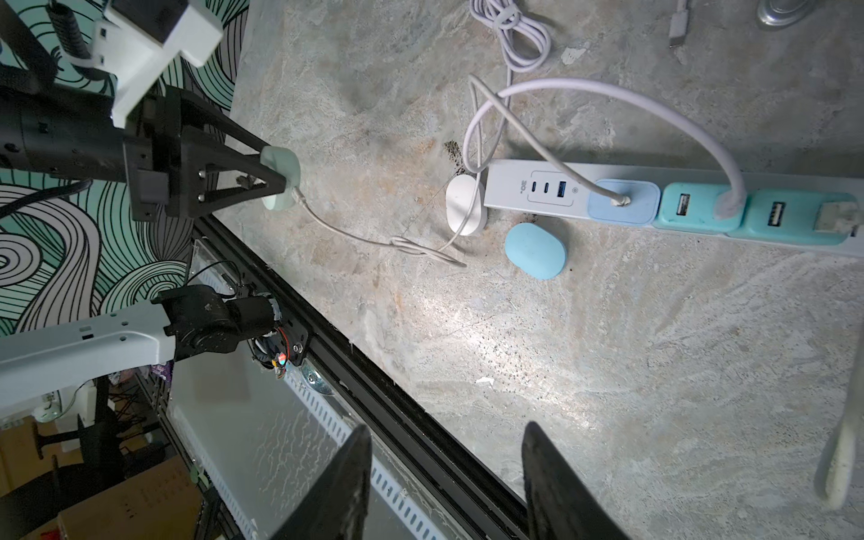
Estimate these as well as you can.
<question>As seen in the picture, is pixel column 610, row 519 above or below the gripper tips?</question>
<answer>Below.</answer>
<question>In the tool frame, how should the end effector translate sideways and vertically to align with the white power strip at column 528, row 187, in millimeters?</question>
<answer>78 mm to the right, then 25 mm up.</answer>
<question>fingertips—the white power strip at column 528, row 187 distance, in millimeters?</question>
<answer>230 mm.</answer>
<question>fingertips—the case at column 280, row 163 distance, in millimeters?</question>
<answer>276 mm.</answer>
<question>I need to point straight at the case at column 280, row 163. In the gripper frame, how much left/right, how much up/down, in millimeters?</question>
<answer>150 mm to the left, then 42 mm up.</answer>
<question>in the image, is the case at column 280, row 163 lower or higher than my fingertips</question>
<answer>Higher.</answer>
